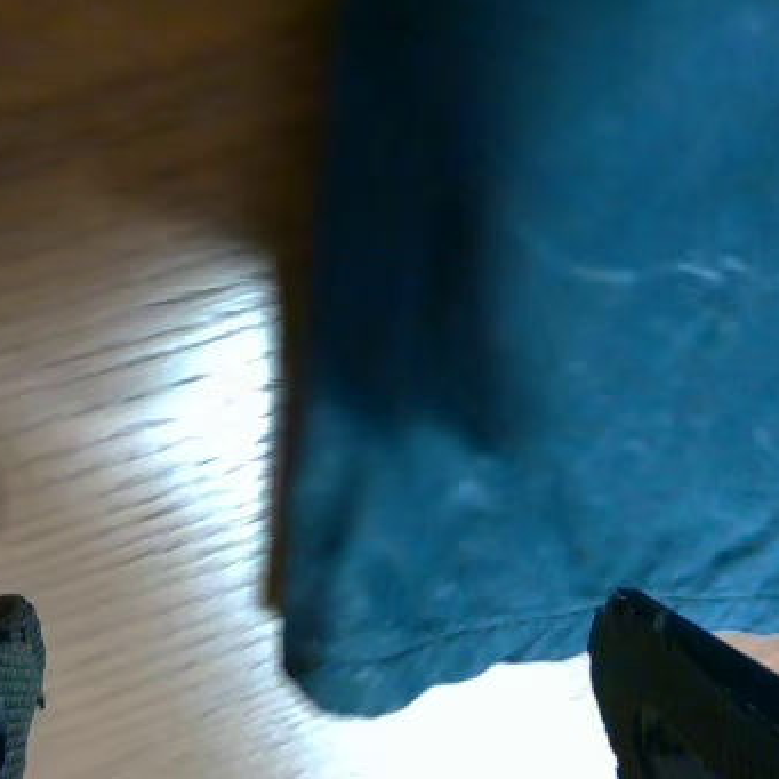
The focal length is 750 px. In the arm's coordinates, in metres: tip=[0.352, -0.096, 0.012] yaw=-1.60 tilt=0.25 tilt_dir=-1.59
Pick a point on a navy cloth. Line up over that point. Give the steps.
Navy cloth: pixel (675, 375)
Spot straight below the gripper: (276, 521)
Offset right in the image ≈ 0.068 m
Offset up in the image ≈ 0.018 m
Image right, in the arm's axes = (cos(yaw), sin(yaw)) = (cos(-1.60), sin(-1.60)) = (-0.029, -1.000)
Image up, in the arm's axes = (-sin(yaw), cos(yaw)) = (1.000, -0.029)
Move = offset right · image right + offset up · image up = 0.068 · (-0.029, -1.000) + 0.018 · (1.000, -0.029) = (0.016, -0.069) m
Target = tip + move = (0.352, -0.096) + (0.016, -0.069) = (0.368, -0.165) m
Distance to move = √(0.016² + (-0.069)²) = 0.071 m
Already lined up (within 0.02 m)? 0.071 ≥ 0.02, so no
